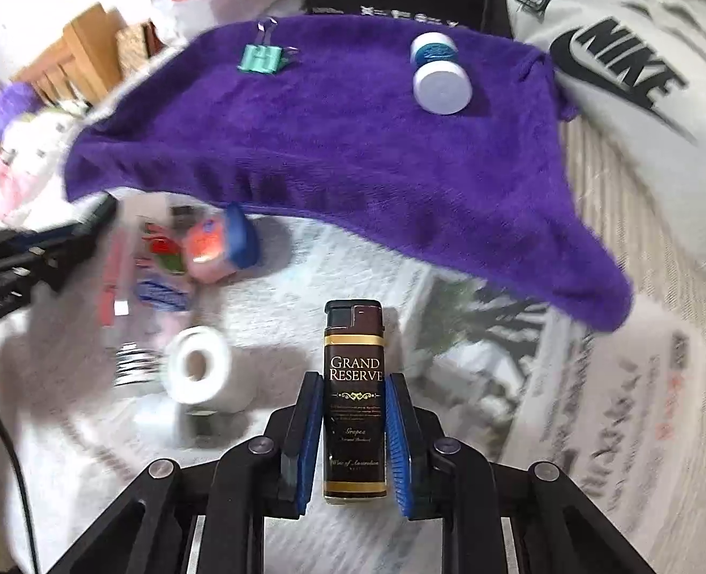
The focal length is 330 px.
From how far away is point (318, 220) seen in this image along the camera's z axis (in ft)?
0.524

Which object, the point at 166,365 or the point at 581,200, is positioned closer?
the point at 166,365

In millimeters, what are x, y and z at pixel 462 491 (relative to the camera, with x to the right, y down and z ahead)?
(24, 43, 58)

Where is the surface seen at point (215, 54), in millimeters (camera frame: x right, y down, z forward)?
(-142, -242, 257)

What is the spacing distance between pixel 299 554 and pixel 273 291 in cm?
11.6

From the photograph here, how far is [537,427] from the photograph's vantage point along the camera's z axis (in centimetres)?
11.2

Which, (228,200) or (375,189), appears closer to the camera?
(375,189)

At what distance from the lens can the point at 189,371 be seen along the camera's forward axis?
0.107 meters

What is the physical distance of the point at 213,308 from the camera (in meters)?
0.148

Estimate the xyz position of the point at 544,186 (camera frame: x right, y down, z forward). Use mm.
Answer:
(87, -47, 126)

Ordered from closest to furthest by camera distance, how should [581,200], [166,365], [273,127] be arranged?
[166,365]
[581,200]
[273,127]

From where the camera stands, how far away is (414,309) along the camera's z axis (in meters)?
0.140

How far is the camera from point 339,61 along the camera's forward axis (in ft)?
0.768

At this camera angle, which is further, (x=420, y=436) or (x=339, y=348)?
(x=339, y=348)

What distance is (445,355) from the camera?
5.12 inches

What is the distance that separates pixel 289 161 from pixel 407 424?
0.113 metres

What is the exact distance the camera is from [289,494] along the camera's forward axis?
62mm

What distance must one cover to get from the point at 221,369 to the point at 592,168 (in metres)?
0.252

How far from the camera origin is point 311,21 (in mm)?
233

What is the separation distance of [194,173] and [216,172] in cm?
1.8

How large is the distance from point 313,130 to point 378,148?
0.045 m

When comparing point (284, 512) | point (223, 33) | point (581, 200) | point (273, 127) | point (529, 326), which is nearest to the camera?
point (284, 512)

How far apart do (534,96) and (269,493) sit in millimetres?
244
